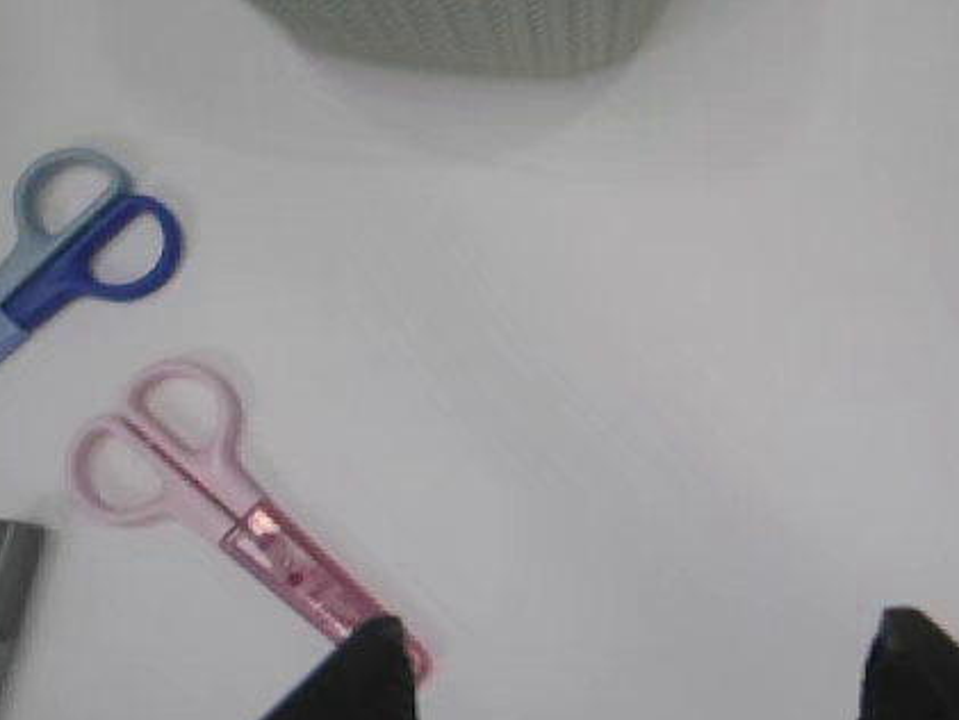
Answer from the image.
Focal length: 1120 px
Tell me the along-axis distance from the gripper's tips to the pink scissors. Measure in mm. 191
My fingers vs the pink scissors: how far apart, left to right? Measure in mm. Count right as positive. -120
